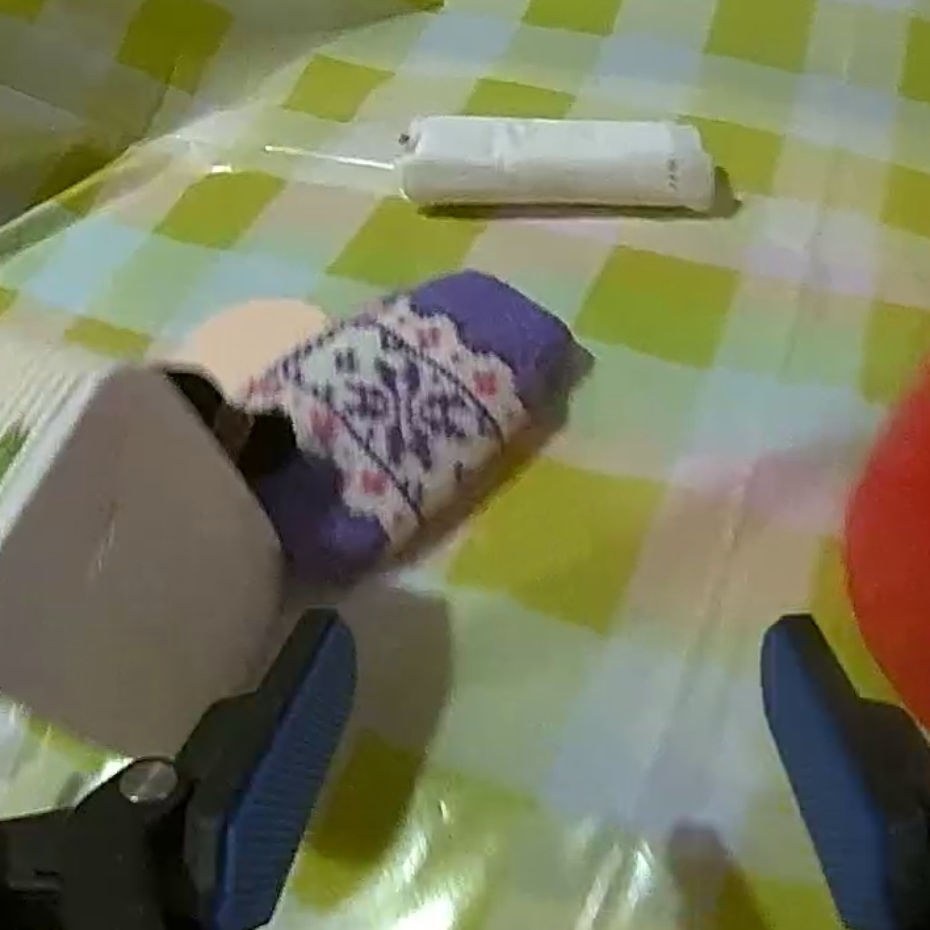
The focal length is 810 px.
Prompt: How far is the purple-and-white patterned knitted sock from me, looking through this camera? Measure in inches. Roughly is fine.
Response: Roughly 10 inches from the viewpoint.

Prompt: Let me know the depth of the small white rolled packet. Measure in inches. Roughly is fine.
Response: Its depth is about 13 inches.

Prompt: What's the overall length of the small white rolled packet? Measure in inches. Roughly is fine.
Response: Around 5 inches, longest side.

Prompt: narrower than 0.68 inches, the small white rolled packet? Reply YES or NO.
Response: NO.

